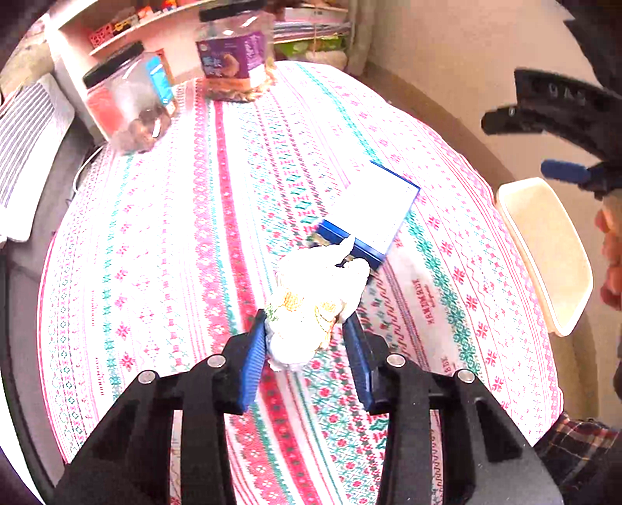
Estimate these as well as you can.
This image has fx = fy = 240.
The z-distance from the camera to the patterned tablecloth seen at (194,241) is 7.9 inches.
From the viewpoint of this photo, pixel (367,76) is 31.5 inches away.
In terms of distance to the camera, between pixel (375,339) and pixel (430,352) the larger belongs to pixel (430,352).
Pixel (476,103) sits 18.7 inches from the camera.
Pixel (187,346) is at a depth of 6.4 inches.
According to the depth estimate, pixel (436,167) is 9.4 inches from the camera.
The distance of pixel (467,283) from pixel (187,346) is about 9.7 inches.
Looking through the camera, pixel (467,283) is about 7.2 inches away.
